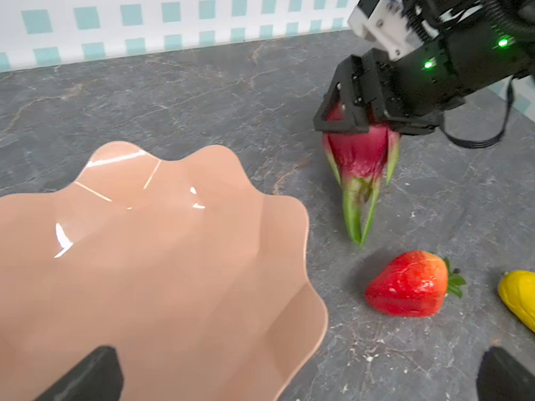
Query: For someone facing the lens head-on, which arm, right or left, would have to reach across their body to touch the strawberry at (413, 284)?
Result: right
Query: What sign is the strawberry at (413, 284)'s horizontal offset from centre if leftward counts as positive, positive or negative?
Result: negative
